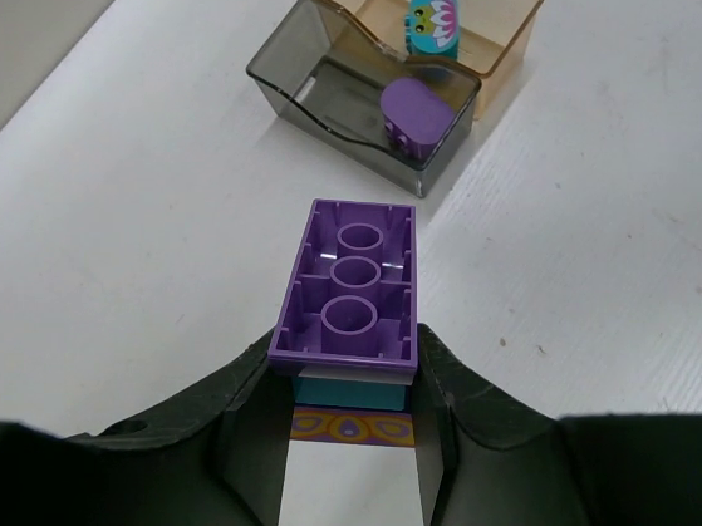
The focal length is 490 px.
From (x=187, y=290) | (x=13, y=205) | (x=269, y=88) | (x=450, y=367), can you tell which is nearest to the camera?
(x=450, y=367)

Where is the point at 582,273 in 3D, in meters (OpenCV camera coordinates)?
(0.169, 0.007, 0.352)

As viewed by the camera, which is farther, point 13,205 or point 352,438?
point 13,205

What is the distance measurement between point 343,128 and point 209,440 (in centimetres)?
37.2

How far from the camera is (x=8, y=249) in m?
0.441

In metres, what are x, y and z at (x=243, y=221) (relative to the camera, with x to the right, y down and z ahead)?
(-0.089, -0.034, 0.409)

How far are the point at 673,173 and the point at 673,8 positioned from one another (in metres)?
0.146

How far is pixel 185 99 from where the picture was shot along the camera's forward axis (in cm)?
45.1

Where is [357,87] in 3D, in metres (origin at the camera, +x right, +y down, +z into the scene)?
(0.006, -0.150, 0.424)

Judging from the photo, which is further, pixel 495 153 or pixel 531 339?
pixel 495 153

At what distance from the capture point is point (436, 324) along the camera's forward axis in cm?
36.1

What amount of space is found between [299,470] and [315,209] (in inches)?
10.33

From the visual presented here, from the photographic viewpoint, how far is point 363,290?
12.4 centimetres

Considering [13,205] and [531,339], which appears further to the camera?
[13,205]

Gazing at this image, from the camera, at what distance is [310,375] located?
11.5cm

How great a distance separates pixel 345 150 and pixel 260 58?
0.092m

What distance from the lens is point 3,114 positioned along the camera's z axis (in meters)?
0.479

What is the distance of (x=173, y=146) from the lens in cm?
44.0

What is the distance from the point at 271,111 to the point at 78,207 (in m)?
0.191

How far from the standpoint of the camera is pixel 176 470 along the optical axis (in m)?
0.058

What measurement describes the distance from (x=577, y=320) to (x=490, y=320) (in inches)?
2.40

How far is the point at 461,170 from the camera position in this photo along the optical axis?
38.9cm

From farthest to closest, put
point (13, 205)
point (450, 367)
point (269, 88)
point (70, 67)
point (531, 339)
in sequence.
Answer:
point (70, 67)
point (13, 205)
point (269, 88)
point (531, 339)
point (450, 367)
